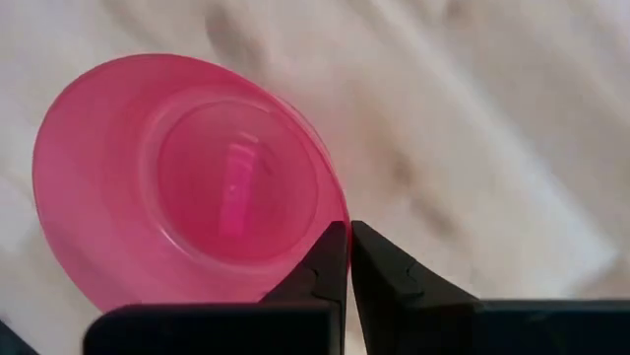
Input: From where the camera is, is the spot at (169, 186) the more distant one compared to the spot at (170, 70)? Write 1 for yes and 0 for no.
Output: 1
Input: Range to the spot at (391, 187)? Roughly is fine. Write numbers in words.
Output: Sixteen centimetres.
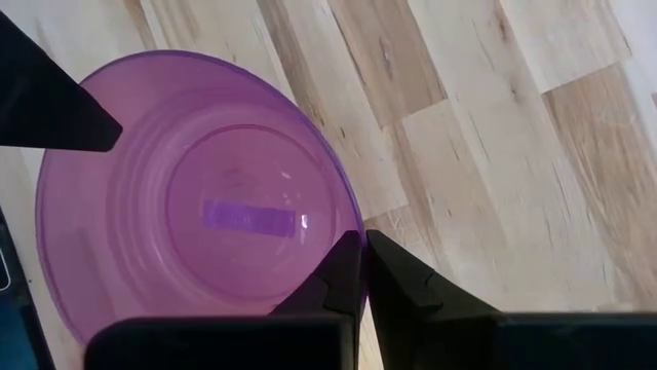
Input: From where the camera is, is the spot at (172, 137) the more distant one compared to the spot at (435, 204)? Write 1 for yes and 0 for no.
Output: 0
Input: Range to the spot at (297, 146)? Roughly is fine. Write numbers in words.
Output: Thirteen centimetres.
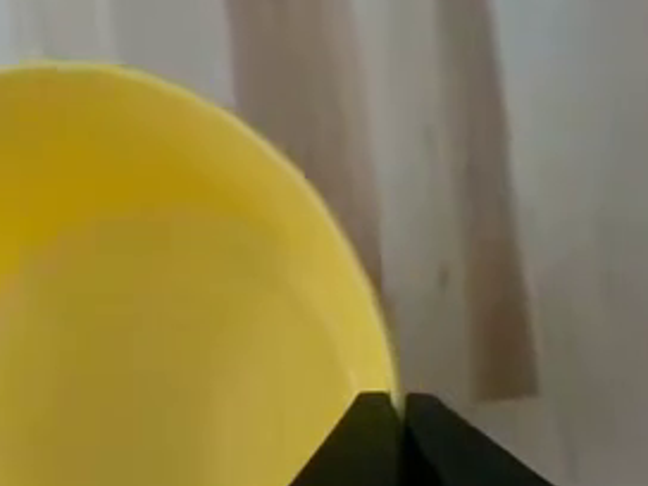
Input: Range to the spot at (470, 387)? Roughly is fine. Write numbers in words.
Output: Twenty-four centimetres.
